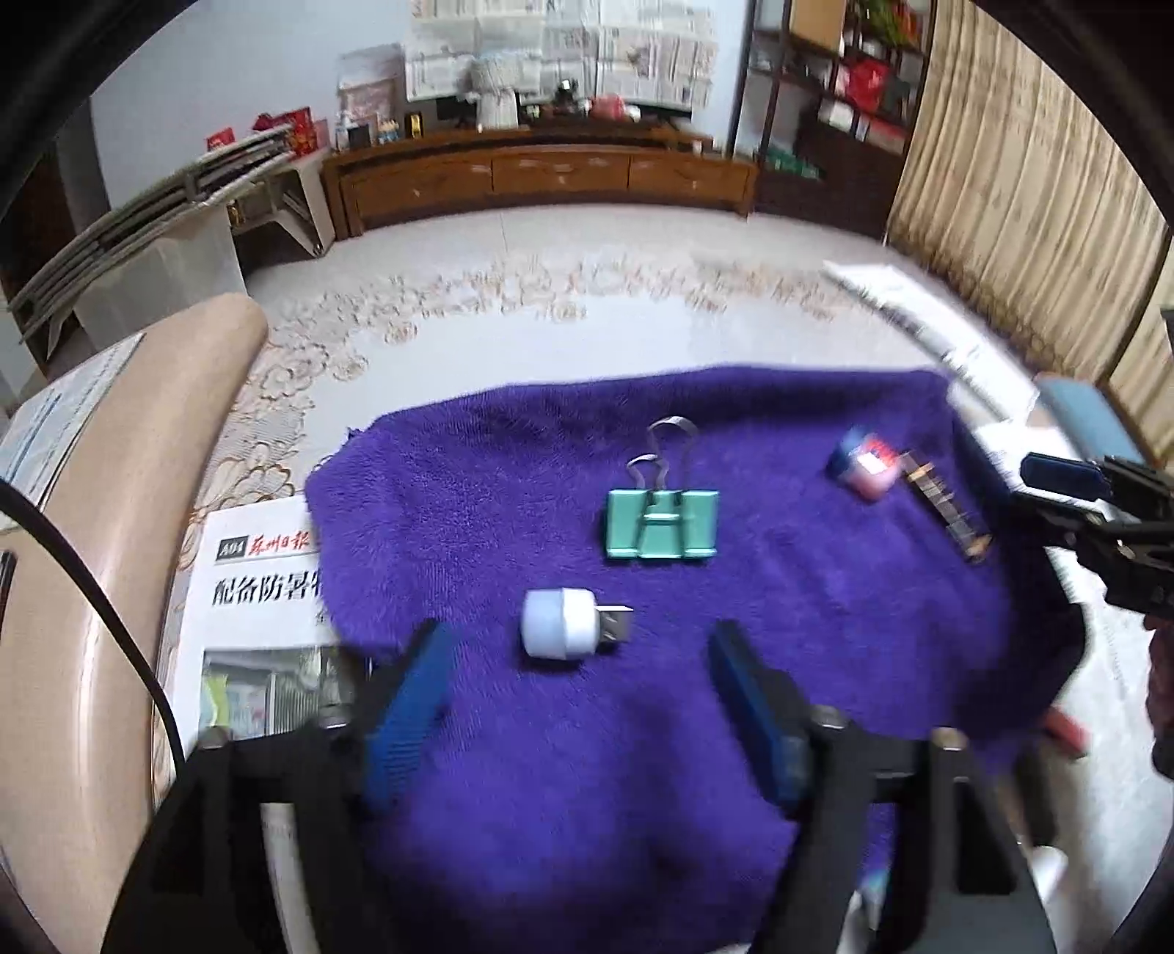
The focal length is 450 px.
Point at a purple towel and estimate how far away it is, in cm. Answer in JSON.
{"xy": [585, 809], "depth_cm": 12.1}
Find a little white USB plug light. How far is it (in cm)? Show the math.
Position in the image: (564, 624)
Edges: (576, 588), (576, 659)
Apparent size = 659 - 588 = 71 px
Real size ≈ 2.3 cm
Distance = focal length × real size / apparent size = 450 × 2.3 / 71 = 14.6 cm
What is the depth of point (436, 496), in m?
0.172
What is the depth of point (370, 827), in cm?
10.9
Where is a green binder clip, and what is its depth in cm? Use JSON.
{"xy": [654, 521], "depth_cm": 17.0}
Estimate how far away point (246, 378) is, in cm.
25.0
